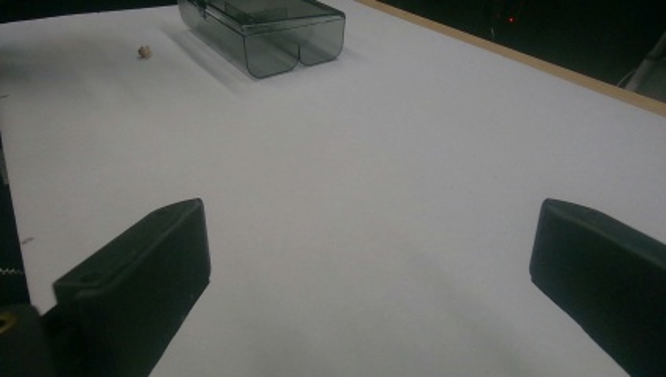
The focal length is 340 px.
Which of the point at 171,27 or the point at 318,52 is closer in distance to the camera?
the point at 318,52

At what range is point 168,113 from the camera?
11.42 inches

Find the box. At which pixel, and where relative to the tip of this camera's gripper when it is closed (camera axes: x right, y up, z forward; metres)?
[263,24], offset (-0.073, 0.157, 0.200)

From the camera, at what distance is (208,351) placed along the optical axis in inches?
5.82

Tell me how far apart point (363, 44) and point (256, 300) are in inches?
14.65

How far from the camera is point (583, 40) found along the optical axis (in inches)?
60.05

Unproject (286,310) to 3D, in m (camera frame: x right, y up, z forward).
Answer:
(-0.022, -0.059, 0.165)

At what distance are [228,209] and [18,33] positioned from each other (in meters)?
0.402

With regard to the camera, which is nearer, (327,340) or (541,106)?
(327,340)

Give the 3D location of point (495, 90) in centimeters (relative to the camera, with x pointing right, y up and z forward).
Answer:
(17.4, 10.4, 36.3)

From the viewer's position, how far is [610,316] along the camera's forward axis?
2.68 inches

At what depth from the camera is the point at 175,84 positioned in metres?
0.330

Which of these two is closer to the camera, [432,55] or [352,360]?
[352,360]

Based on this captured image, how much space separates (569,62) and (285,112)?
182.5cm

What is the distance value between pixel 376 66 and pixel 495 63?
0.506 feet

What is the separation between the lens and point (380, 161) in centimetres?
25.8

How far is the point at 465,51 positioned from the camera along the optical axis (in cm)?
44.6

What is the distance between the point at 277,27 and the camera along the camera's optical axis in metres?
0.319
